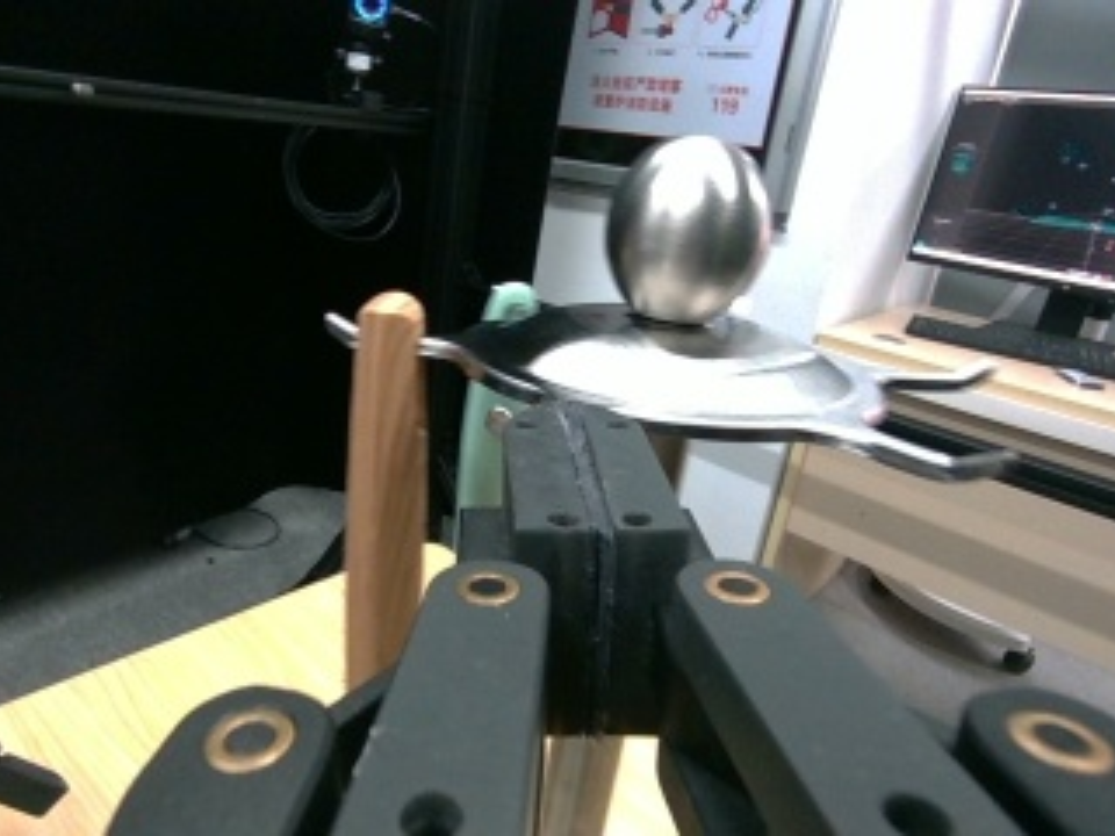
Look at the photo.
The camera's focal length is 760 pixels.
* **true width of the steel ball:** 3.0 centimetres
* **nearer item, the steel ball vs the monitor:** The steel ball
* **real distance the monitor at (x=1095, y=186) to the steel ball at (x=691, y=207):** 171.2 centimetres
